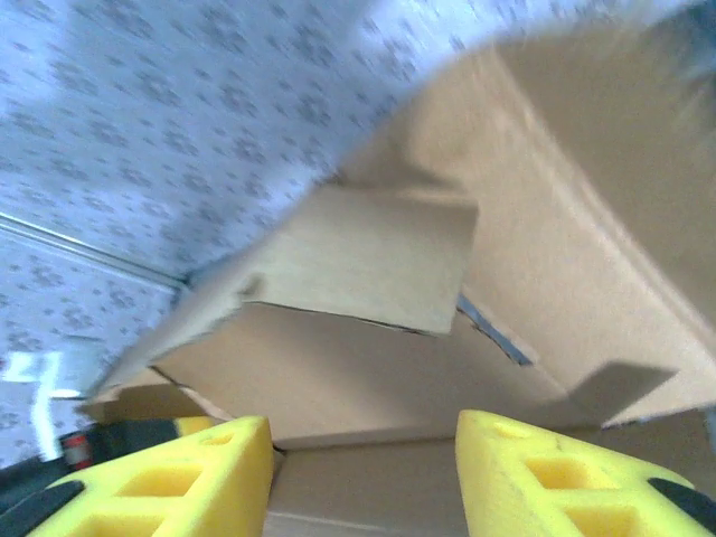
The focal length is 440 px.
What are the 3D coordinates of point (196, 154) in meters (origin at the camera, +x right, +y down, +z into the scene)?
(-0.217, -0.152, 0.579)

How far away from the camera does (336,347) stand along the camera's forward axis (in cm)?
21.9

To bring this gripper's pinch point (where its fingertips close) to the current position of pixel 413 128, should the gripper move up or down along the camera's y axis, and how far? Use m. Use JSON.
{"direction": "up", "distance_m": 0.074}

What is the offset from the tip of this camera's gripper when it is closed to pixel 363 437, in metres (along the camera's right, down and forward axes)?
(0.001, 0.075, 0.192)

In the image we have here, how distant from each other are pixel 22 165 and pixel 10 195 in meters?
0.102

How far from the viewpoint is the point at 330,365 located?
0.768ft

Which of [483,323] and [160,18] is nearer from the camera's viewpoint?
[483,323]

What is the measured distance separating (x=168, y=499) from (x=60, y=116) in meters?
0.604

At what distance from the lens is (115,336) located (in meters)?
0.810

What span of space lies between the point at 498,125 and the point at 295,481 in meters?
0.309

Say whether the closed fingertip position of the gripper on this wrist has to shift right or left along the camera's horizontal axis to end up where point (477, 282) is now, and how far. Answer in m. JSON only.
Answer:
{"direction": "right", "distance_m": 0.040}

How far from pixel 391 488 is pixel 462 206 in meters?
0.196

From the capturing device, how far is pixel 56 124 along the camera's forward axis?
530 millimetres

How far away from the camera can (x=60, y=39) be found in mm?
426

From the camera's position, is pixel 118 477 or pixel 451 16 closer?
pixel 118 477

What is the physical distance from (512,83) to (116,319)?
2.894 feet

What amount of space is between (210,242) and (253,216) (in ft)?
0.431

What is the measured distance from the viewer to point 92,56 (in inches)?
17.44

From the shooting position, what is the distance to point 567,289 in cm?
13.9

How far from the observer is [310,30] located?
0.416 m

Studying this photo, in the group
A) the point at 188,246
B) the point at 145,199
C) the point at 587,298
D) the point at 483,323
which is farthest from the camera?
the point at 188,246

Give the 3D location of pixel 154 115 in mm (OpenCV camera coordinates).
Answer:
(-243, -182, 515)

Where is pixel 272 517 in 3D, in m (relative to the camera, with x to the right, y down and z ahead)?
(-0.067, 0.191, 0.333)

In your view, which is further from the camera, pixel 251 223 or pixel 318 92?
pixel 251 223

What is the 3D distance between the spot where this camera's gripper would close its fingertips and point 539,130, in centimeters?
8.4

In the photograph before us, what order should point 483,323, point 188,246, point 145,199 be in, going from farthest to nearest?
1. point 188,246
2. point 145,199
3. point 483,323

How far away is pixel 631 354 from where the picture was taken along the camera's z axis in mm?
148
